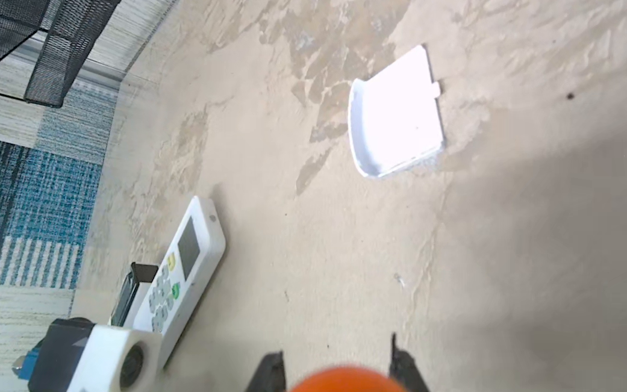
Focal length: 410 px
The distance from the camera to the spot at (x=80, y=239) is 75 centimetres.
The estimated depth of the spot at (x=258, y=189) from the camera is 27 centimetres.
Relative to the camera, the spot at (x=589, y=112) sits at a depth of 12 centimetres.
